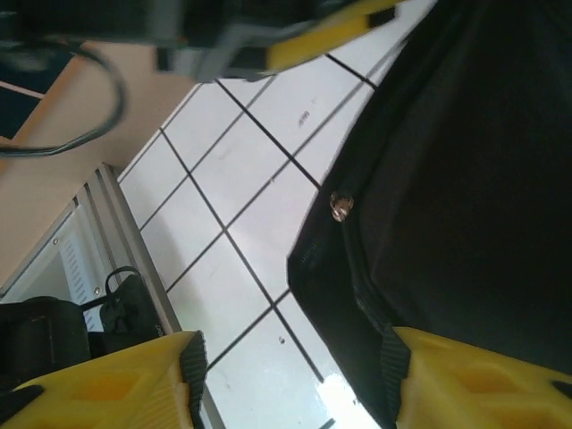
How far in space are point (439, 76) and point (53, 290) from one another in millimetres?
550

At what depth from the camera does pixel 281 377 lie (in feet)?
0.938

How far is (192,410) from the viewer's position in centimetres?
8.4

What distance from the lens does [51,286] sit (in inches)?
19.96

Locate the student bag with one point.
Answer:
[447,179]

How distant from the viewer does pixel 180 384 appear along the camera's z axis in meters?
0.075

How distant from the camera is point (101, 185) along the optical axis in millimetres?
514

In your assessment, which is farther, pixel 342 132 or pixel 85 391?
pixel 342 132

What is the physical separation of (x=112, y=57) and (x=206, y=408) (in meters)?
0.418

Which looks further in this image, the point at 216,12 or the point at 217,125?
the point at 217,125

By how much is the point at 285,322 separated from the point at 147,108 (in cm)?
37.1

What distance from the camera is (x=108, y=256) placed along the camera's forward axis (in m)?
0.454

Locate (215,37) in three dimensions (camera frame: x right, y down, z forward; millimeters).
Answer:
(-18, -46, 89)

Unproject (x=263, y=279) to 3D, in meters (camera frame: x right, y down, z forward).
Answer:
(-0.021, 0.056, 0.323)

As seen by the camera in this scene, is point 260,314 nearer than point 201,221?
Yes

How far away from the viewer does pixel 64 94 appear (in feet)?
1.447

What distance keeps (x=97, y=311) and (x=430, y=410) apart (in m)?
0.451

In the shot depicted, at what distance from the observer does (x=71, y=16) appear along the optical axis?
0.083 meters
